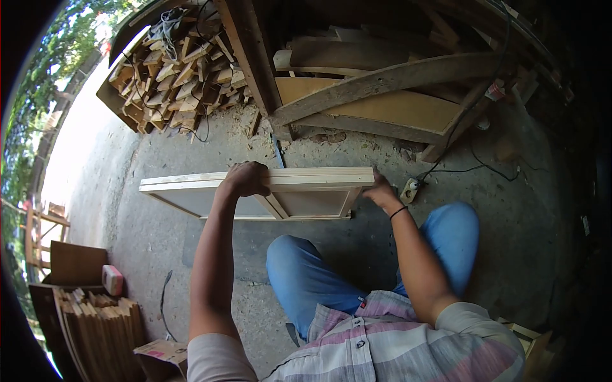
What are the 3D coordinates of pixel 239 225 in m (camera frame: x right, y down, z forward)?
(-0.282, 0.133, 0.807)

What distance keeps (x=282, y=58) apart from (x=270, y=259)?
0.681 m

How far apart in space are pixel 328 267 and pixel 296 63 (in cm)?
65.1

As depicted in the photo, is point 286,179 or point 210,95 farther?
point 210,95

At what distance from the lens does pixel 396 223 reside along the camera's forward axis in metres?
0.418

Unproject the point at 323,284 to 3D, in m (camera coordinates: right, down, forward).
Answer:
(0.045, 0.234, 0.473)

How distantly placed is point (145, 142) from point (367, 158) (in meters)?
1.440

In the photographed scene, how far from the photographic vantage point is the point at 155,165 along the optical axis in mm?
972

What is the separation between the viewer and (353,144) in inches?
35.33

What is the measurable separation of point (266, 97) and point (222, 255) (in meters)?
0.540

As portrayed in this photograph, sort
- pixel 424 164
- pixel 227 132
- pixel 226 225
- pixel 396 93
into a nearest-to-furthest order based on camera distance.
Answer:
pixel 226 225 < pixel 396 93 < pixel 424 164 < pixel 227 132

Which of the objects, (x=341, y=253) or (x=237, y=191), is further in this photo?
(x=341, y=253)

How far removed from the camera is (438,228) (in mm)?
374

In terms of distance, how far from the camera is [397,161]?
854 mm

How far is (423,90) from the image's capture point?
1.493 ft

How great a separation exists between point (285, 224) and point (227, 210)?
48.1 cm

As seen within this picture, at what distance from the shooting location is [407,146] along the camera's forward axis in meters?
0.866

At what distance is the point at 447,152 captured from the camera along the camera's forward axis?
831 millimetres

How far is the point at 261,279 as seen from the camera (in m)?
0.753

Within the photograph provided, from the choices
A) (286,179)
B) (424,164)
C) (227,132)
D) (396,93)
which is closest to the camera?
(286,179)

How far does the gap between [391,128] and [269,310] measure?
34.61 inches

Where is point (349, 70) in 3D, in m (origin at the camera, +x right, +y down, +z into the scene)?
(0.140, -0.395, 0.538)
